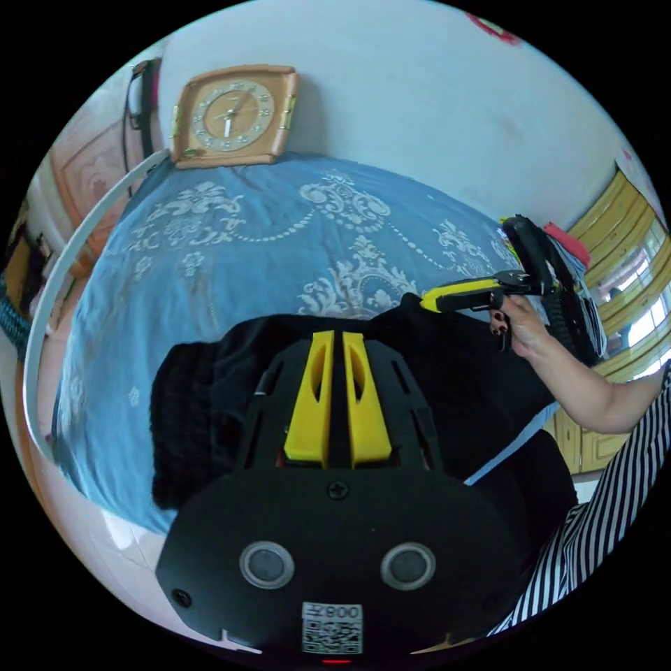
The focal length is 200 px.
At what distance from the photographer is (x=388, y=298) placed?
415 mm

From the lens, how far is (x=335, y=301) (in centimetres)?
37.5

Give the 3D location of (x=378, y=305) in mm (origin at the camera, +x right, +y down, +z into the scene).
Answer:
(83, -73, 399)

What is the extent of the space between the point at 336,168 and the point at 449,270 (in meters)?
0.59

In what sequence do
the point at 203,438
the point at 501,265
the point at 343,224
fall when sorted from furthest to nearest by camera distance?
the point at 501,265
the point at 343,224
the point at 203,438

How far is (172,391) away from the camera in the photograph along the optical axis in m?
0.19

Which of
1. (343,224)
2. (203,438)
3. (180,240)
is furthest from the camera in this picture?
(343,224)

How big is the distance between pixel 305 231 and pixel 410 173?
803 mm

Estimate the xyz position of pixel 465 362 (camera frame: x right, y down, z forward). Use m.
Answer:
(0.275, 0.046, 0.376)

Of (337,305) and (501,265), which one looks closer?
(337,305)

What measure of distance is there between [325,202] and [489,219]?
46.50 inches

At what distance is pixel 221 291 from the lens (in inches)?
12.75

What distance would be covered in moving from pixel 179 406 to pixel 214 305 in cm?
19.0

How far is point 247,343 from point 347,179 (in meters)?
0.72

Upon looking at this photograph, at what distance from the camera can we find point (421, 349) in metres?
0.35

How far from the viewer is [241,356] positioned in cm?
22.0

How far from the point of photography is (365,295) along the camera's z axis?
1.315ft

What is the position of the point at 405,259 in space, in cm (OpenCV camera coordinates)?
(17.9, -21.7, 48.2)

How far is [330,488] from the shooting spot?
0.158 feet

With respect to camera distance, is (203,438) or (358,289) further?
(358,289)

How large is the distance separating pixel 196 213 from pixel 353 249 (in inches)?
17.46

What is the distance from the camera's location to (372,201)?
0.56m

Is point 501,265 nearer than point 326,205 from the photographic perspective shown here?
No
